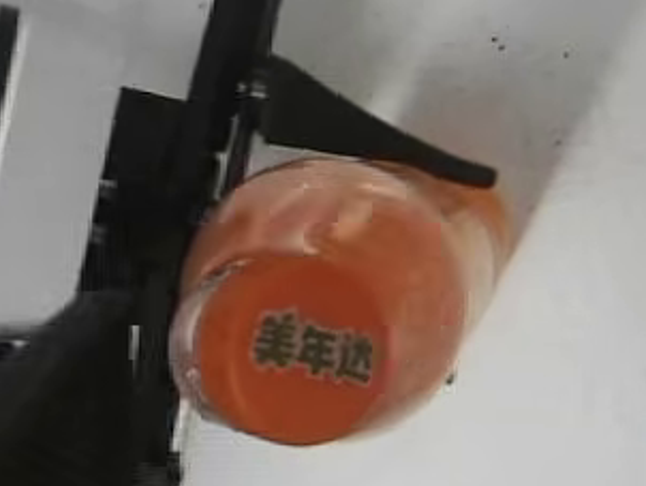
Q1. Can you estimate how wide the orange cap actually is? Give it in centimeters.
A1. 3.0 cm

